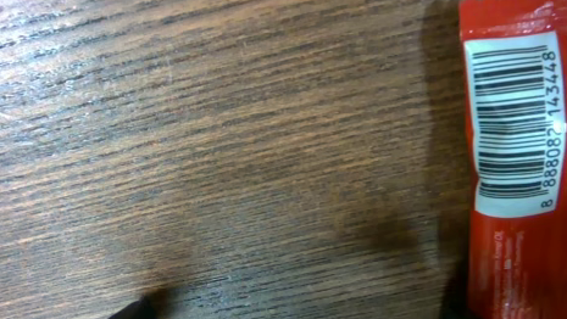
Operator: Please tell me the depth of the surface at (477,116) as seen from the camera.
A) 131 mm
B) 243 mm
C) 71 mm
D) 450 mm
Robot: C) 71 mm
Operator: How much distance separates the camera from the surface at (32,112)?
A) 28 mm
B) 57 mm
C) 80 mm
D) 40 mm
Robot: C) 80 mm
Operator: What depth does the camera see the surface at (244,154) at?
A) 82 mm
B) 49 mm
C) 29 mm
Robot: A) 82 mm
